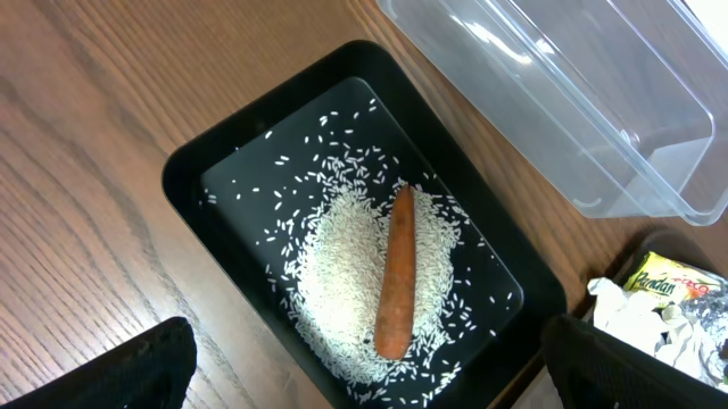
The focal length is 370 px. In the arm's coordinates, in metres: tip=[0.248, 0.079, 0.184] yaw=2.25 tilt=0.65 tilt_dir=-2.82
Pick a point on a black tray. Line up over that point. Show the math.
Black tray: pixel (357, 75)
Where the gripper would land: (301, 284)
Error right in the image ≈ 0.040 m
Error up in the image ≈ 0.169 m
Image right, in the arm's axes = (cos(yaw), sin(yaw)) = (cos(2.25), sin(2.25)) = (-0.628, 0.778)
Image up, in the arm's axes = (-sin(yaw), cos(yaw)) = (-0.778, -0.628)
Move = error right * image right + error up * image up = 0.040 * (-0.628, 0.778) + 0.169 * (-0.778, -0.628) = (-0.157, -0.075) m
Goal = tip + move = (0.248, 0.079) + (-0.157, -0.075) = (0.091, 0.004) m
Length of the move = sqrt((-0.157)^2 + (-0.075)^2) = 0.174 m
Lined up before the move (within 0.02 m)? 0.174 >= 0.02, so no
